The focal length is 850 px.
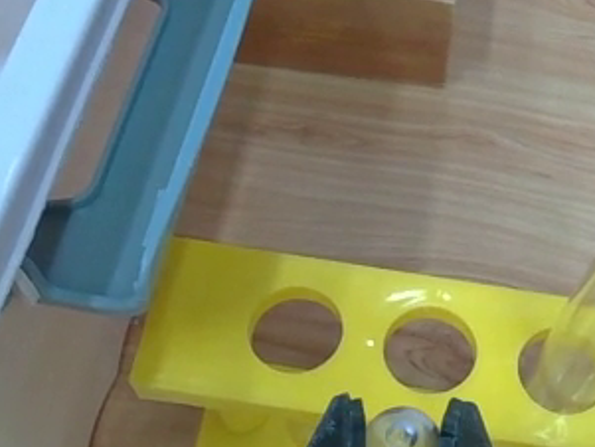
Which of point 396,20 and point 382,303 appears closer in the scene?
point 382,303

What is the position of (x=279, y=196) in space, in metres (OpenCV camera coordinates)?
(-0.005, -0.009, 0.326)

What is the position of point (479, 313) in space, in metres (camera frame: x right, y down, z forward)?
(0.044, 0.021, 0.198)

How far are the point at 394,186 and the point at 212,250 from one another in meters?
0.127

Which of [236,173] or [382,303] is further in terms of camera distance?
[236,173]

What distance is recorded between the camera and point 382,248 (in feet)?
1.024

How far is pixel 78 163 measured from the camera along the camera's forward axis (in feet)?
0.632

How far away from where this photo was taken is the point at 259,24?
1.109 feet

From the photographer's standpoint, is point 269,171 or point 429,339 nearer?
point 429,339

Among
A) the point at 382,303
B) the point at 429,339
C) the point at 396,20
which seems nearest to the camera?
the point at 382,303

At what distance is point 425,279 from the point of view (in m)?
0.204

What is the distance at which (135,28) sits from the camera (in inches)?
8.52

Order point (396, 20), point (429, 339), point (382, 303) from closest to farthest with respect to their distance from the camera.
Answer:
point (382, 303)
point (429, 339)
point (396, 20)

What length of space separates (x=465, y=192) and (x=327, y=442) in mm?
220

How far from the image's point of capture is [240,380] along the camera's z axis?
196 millimetres

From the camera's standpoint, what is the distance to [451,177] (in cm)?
32.5

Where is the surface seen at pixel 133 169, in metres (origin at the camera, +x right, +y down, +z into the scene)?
(-0.034, -0.011, 0.195)

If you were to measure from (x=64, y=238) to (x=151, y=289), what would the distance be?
30 millimetres

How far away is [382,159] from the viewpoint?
33.2 centimetres

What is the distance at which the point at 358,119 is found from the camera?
34.2 cm

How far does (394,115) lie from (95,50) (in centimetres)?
17.7

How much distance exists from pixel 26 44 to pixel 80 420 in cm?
12.2

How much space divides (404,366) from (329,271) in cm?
9.2
